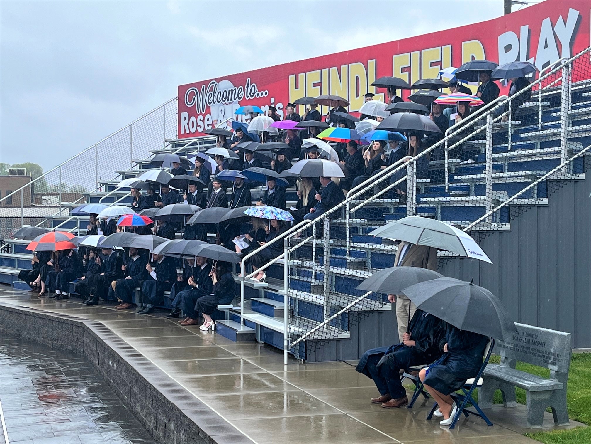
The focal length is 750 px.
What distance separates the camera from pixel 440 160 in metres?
10.9

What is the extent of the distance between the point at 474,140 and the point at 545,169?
1.52 m

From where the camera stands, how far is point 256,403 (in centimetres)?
767

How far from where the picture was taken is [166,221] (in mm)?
15469

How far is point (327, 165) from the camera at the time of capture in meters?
12.8

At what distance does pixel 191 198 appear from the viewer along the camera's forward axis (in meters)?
16.3

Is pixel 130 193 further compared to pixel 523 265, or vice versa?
pixel 130 193

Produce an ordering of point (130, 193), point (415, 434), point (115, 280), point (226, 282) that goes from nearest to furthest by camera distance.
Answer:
point (415, 434), point (226, 282), point (115, 280), point (130, 193)

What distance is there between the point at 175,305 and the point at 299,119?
22.2ft

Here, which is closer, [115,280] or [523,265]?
[523,265]

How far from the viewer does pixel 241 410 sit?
7.36 meters

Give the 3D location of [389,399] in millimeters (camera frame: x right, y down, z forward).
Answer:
(948, 1794, 7586)

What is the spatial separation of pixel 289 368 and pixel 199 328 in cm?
357

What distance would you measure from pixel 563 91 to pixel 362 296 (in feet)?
13.9

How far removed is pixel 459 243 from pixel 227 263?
235 inches

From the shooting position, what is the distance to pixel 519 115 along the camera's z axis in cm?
1170

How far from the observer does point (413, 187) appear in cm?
1007

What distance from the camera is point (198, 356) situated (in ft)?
33.6

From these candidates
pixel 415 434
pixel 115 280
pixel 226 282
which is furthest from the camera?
pixel 115 280

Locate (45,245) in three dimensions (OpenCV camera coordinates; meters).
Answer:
(-5.49, 0.51, 16.48)

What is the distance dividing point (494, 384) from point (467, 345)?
83 cm

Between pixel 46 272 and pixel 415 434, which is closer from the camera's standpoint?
pixel 415 434

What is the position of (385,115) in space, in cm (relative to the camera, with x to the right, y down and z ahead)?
(188, -221, 1561)
